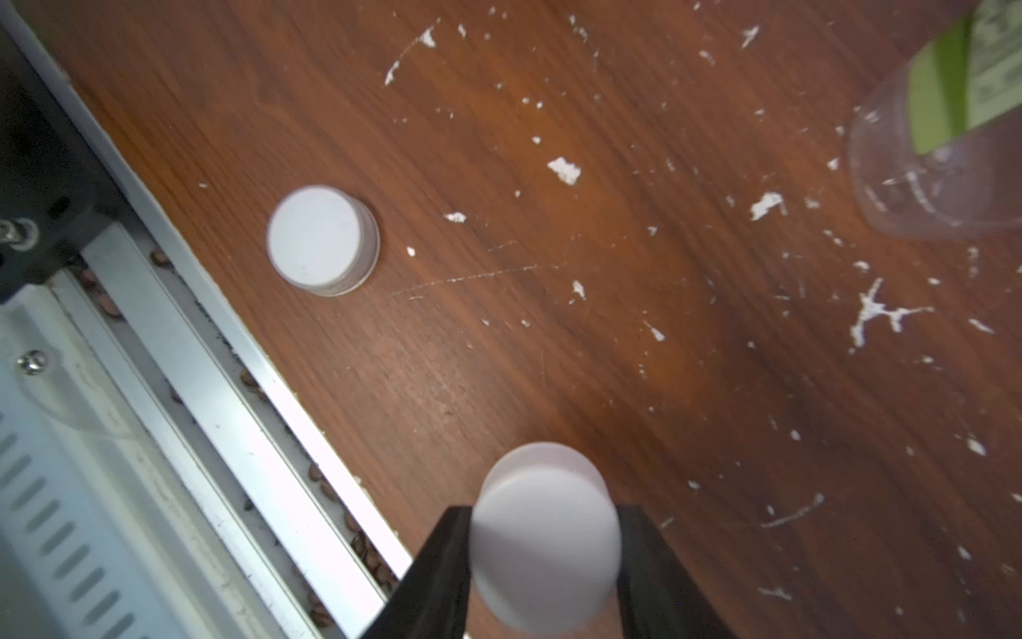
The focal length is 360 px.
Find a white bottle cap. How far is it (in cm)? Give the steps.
Location: (324, 231)
Endpoints: (304, 288), (342, 192)
Apparent size = √((342 - 304)² + (288 - 192)²) = 103 px
True size ≈ 4.0 cm
Depth = focal length · true size / apparent size = 360 · 4.0 / 103 = 14.0 cm
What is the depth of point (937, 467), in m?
0.144
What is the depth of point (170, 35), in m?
0.170
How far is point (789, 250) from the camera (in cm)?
15.3
